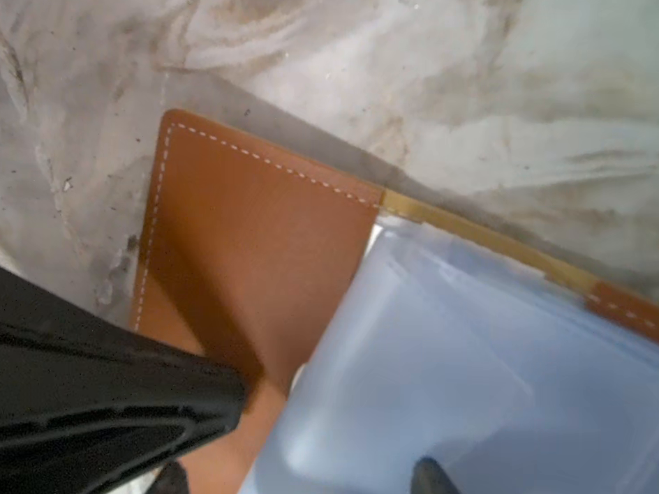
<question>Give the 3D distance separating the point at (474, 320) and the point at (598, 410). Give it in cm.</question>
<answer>That's roughly 2.6 cm.</answer>
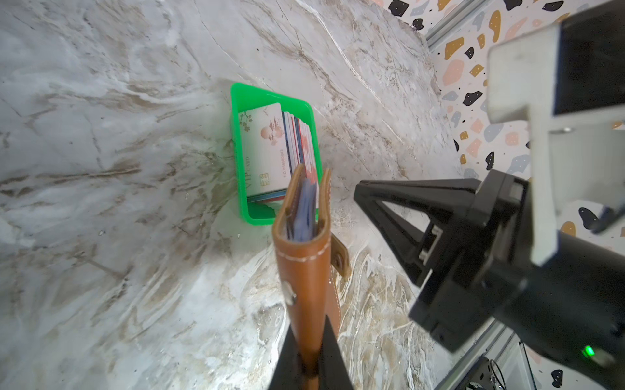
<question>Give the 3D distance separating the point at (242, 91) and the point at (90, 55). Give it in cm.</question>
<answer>That's roughly 12.3 cm.</answer>
